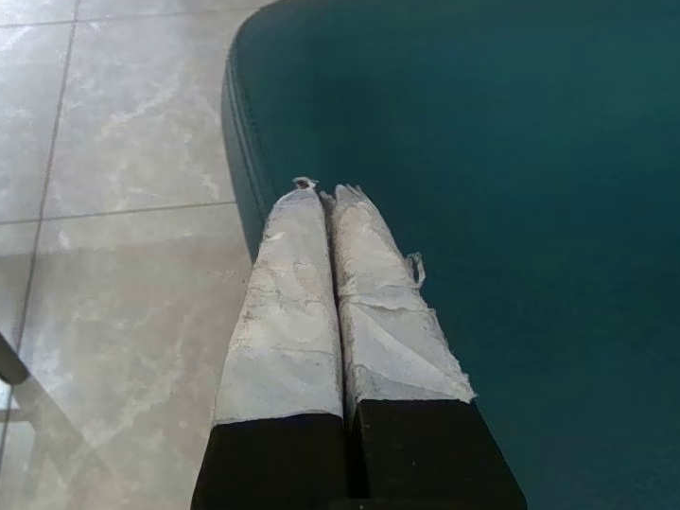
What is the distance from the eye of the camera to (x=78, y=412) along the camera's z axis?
0.77 m

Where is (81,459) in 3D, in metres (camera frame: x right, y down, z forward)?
(-0.323, 0.255, 0.731)

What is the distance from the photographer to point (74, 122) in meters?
1.10

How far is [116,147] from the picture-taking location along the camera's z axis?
1070mm

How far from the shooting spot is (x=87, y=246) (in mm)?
928

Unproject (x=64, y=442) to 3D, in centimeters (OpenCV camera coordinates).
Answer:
(-35.0, 23.8, 74.1)

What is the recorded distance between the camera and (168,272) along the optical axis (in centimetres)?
90.9

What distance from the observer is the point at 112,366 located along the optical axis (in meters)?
0.81

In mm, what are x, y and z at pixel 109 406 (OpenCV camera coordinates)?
(-305, 199, 776)

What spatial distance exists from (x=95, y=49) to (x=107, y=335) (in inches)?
28.26

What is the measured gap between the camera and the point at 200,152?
1.07 metres

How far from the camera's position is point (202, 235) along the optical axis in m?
0.96

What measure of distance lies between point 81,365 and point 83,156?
1.391 ft

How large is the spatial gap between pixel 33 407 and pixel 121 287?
211mm

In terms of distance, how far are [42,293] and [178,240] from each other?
0.722ft

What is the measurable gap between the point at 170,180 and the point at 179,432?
0.45m

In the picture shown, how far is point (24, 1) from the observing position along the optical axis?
1340 mm
